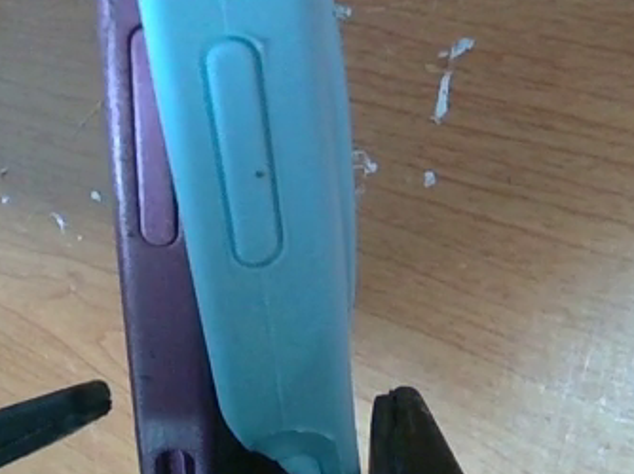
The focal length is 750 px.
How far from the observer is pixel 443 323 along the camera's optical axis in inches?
7.25

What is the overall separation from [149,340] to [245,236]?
0.018 meters

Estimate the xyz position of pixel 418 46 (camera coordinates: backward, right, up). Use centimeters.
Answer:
(-16.6, 2.3, 4.4)

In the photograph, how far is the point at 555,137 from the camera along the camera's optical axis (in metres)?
0.154

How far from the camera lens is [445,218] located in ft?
0.575

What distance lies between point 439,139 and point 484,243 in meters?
0.026

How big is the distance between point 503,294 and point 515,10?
0.064 metres

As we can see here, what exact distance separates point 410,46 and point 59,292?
6.97 inches

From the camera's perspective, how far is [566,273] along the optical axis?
0.161 m

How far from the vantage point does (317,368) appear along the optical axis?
0.206ft

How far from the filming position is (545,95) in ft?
0.500

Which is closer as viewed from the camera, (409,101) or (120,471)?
(409,101)

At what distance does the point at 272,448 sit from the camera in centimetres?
7.3

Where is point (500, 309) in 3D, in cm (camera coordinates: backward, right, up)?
(-17.4, 4.2, -1.7)

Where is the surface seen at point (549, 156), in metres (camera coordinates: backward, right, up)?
(-0.156, 0.049, 0.017)

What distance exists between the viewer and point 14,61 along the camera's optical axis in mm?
261

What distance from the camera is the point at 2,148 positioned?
0.280 metres

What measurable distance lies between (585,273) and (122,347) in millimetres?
169

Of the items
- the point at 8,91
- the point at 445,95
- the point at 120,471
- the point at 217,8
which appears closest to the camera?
the point at 217,8

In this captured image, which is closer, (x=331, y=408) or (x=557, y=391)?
(x=331, y=408)

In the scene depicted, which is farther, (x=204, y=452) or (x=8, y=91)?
(x=8, y=91)

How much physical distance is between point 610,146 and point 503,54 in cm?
2.9

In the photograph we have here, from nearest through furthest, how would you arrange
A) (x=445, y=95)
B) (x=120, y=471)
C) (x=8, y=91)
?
(x=445, y=95), (x=8, y=91), (x=120, y=471)
